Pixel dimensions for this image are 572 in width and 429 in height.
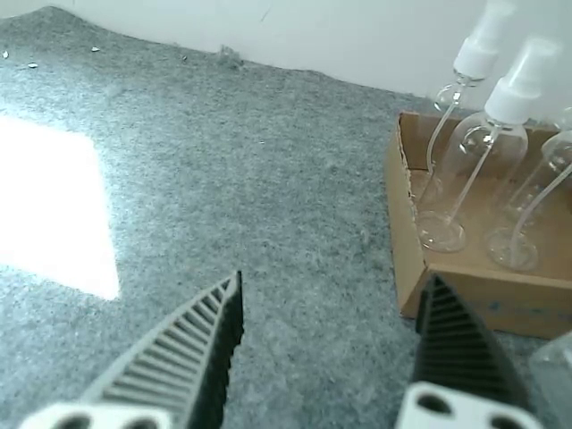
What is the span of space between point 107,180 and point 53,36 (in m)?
0.273

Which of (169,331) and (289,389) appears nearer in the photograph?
(169,331)

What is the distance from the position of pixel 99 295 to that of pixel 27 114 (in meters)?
0.224

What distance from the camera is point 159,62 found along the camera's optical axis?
45.7 centimetres

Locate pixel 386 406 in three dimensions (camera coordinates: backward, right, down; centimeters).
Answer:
(-21.4, 5.4, 10.0)

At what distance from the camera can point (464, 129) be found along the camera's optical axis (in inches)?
9.45

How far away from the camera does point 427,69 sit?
1.426 feet

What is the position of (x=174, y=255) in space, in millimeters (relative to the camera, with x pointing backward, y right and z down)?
(-272, -74, 26)

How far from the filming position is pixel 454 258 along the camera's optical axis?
0.944 feet

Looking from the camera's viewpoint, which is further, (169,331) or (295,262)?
(295,262)

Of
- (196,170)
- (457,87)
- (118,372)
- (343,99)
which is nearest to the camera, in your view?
(118,372)

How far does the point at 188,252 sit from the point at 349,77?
29.7 centimetres

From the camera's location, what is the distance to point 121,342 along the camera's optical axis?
227 millimetres

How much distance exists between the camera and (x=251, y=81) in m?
0.443

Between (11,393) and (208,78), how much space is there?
343mm

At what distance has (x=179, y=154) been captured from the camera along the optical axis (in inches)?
13.66

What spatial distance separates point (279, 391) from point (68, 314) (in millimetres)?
131

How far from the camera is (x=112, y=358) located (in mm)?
221

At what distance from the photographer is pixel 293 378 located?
220 millimetres

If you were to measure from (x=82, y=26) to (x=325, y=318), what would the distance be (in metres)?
0.469

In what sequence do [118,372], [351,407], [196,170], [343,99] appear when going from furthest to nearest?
[343,99], [196,170], [351,407], [118,372]

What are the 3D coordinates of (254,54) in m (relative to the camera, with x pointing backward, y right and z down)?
(-0.472, -0.036, -0.189)

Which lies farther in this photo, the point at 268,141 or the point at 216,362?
the point at 268,141
